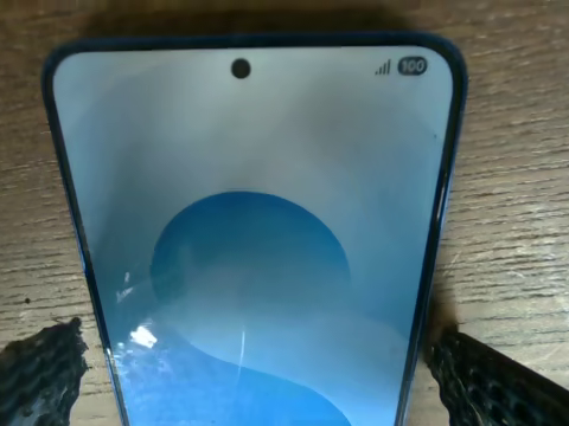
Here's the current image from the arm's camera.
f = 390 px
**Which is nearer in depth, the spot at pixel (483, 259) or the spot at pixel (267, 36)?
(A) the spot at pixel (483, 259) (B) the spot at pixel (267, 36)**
(B)

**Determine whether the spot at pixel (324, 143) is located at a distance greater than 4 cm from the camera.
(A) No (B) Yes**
(B)

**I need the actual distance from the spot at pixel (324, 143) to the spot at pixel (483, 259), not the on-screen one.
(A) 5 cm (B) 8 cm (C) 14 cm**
(A)

